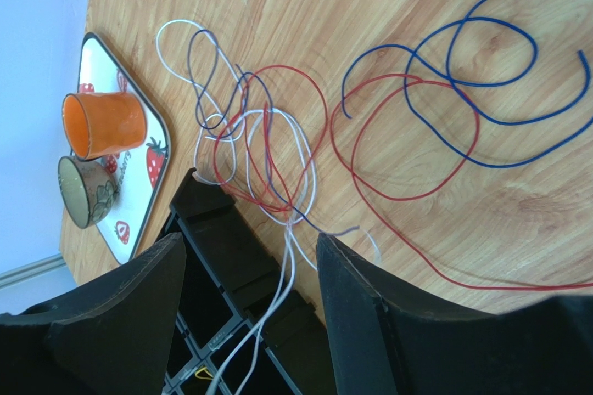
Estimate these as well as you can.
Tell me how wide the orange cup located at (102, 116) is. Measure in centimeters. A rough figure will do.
8 centimeters.
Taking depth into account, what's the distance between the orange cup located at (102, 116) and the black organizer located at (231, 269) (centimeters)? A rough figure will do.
27 centimeters.
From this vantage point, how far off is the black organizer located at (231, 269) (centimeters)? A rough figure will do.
36 centimeters.
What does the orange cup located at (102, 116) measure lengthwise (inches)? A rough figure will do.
5 inches.
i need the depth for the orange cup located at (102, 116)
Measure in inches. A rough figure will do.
18 inches.
